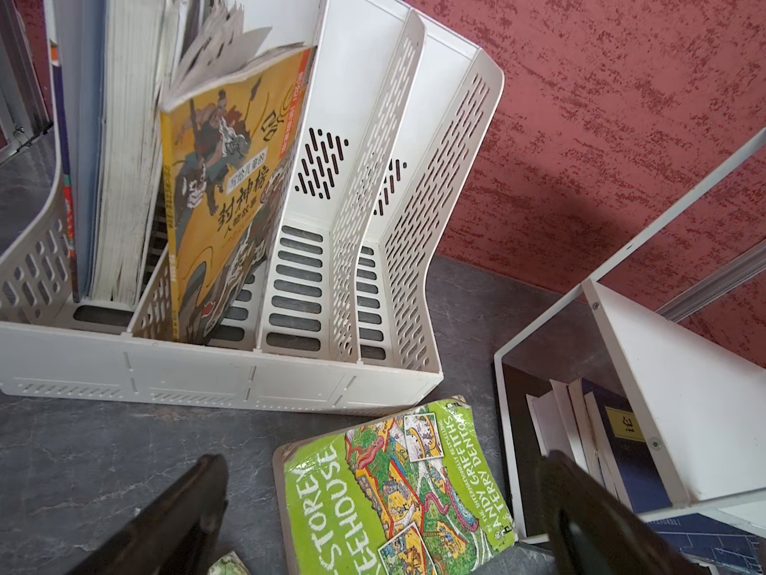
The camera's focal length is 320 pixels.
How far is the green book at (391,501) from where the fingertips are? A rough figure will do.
210 mm

